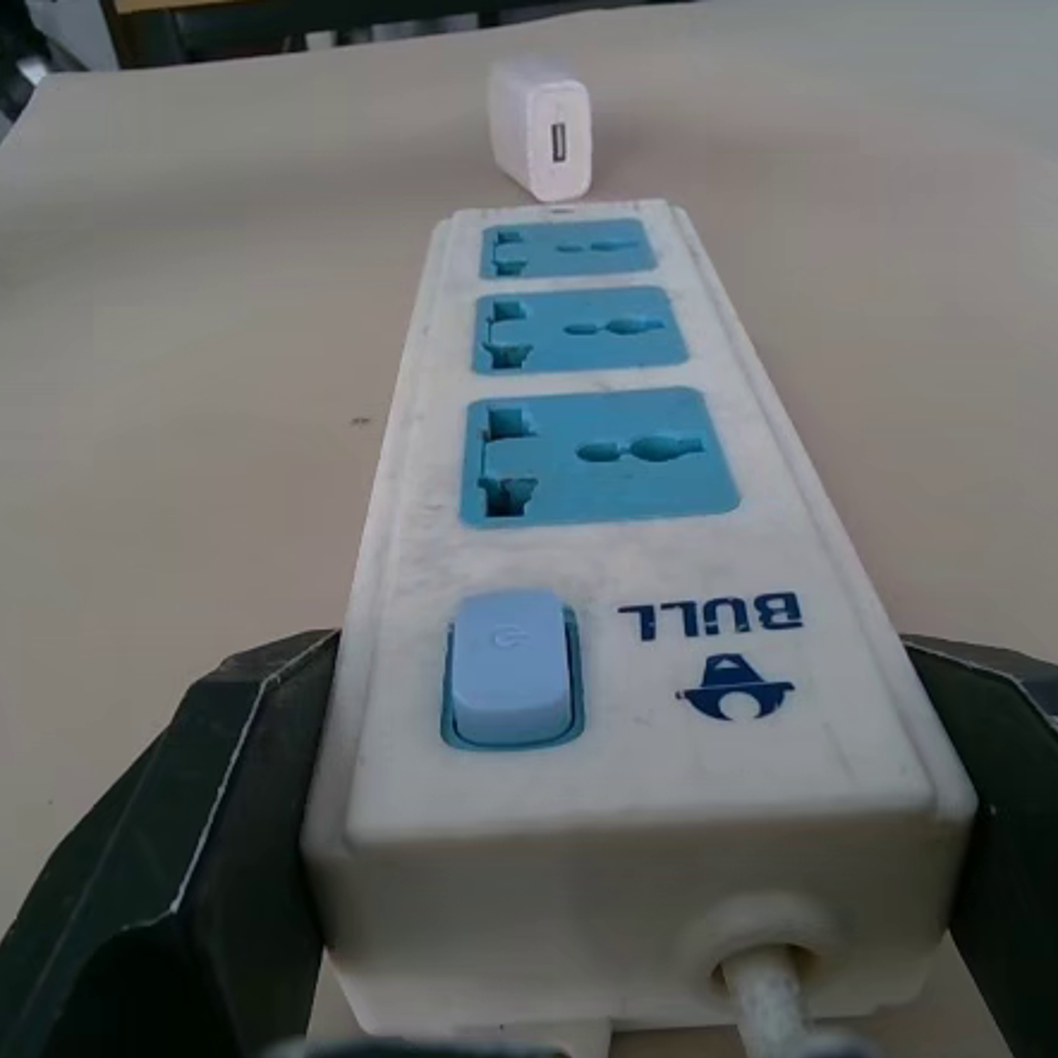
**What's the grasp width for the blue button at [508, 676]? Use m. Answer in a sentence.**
The breadth of the blue button at [508, 676] is about 0.010 meters.

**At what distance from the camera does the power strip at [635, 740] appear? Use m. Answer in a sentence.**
The distance between the lens and the power strip at [635, 740] is 0.078 meters.

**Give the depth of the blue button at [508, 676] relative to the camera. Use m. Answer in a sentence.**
The distance from the camera to the blue button at [508, 676] is 0.081 meters.

